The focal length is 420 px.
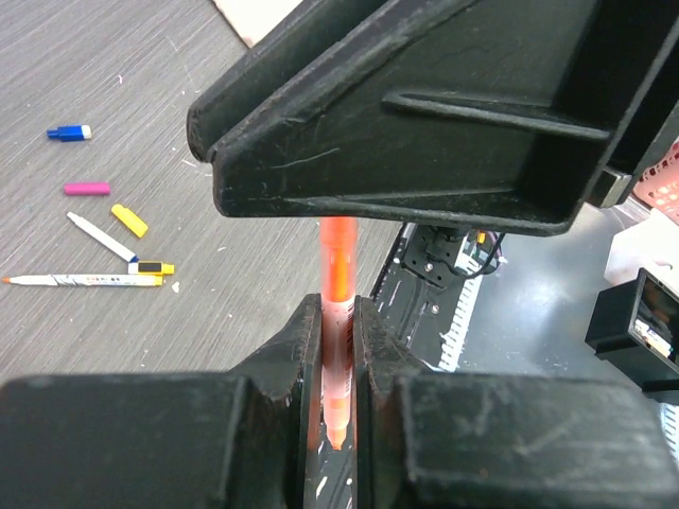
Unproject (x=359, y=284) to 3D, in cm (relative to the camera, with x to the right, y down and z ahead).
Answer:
(2.3, 3.5, 51.0)

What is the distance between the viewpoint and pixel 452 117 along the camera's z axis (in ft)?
0.262

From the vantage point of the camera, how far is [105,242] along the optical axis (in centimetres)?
41.8

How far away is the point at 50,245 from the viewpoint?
404 mm

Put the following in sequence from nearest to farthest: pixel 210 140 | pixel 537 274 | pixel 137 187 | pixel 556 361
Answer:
1. pixel 210 140
2. pixel 137 187
3. pixel 556 361
4. pixel 537 274

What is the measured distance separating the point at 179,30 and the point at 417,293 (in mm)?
475

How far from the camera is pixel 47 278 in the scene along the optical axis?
0.387m

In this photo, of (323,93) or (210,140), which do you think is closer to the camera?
(323,93)

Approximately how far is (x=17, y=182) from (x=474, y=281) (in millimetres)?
547

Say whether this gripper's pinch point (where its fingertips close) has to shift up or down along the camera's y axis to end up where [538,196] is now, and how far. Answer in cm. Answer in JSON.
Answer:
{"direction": "up", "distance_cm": 3.1}

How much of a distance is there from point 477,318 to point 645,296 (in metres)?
0.262

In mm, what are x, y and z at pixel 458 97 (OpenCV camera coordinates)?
(23, -31, 80)

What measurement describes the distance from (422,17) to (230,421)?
2.67 inches

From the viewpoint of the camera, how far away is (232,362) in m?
0.425

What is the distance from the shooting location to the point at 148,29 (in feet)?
1.773

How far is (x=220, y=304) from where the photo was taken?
1.450 ft

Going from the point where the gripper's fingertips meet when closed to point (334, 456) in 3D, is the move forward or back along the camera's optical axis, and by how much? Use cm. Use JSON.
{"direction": "forward", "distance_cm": 27.5}

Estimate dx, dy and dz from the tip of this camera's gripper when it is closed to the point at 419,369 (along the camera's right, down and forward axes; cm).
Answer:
(1.8, 0.5, -6.7)

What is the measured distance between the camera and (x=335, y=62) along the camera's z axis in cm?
7.2

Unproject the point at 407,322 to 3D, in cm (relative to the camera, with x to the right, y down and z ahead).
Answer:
(8.4, 8.2, 51.3)

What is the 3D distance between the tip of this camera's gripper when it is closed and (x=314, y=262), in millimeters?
352

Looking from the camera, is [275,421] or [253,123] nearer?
[275,421]

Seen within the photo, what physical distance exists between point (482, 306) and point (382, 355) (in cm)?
50.8

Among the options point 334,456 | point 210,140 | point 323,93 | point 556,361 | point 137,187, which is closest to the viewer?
point 323,93

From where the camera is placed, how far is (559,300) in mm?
616

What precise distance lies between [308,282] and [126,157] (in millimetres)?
249

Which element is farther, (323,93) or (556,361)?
(556,361)
